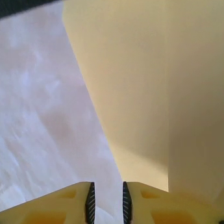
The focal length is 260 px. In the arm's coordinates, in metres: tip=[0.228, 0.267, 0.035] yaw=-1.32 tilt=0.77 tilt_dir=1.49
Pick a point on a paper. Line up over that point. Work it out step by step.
Paper: pixel (211, 75)
Going straight down, the gripper lands at: (148, 168)
Gap right in the image ≈ 0.024 m
Gap up in the image ≈ 0.044 m
Image right, in the arm's axes = (cos(yaw), sin(yaw)) = (cos(-1.32), sin(-1.32)) = (0.248, -0.969)
Image up, in the arm's axes = (-sin(yaw), cos(yaw)) = (0.969, 0.248)
Move = gap right · image right + gap up · image up = 0.024 · (0.248, -0.969) + 0.044 · (0.969, 0.248) = (0.049, -0.012) m
Target = tip + move = (0.228, 0.267) + (0.049, -0.012) = (0.277, 0.255) m
Length of the move = √(0.049² + (-0.012)²) = 0.050 m
Lined up before moving (within 0.02 m)? 0.050 ≥ 0.02, so no
